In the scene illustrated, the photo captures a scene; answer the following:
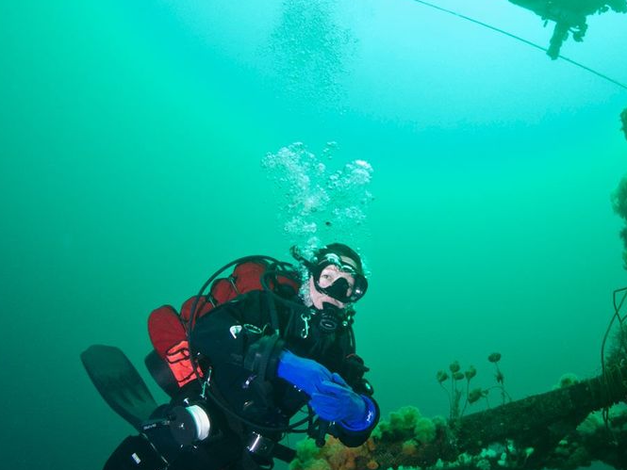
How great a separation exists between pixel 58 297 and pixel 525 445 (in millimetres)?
85643

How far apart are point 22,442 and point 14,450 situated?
1.93 meters

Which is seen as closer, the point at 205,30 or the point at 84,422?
the point at 205,30

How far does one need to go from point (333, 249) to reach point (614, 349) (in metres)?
3.33

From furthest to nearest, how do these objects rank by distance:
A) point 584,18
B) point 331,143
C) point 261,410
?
point 331,143 > point 584,18 > point 261,410

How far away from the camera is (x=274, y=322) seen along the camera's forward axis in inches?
138

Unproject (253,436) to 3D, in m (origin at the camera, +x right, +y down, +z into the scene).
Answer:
(-0.46, 1.62, 3.60)

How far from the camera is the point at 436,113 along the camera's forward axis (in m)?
51.9

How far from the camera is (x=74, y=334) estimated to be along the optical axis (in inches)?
2965

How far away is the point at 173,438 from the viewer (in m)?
3.48

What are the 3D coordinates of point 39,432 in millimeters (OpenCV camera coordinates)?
(-36053, 26413, 61792)

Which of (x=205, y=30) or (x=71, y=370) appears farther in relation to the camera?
(x=71, y=370)

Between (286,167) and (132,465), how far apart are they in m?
11.1

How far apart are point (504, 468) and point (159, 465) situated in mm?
3168

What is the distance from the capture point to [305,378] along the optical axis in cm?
294

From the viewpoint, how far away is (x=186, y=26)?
162ft

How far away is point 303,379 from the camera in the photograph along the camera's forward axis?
2.95m

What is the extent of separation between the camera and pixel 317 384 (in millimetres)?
2909

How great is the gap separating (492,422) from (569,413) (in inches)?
27.8

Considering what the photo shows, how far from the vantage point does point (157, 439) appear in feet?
11.6

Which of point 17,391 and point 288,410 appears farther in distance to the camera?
point 17,391

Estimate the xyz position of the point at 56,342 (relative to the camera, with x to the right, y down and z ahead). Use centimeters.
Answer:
(-4061, 1729, 7445)

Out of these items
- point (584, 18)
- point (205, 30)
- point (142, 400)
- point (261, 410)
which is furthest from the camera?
point (205, 30)
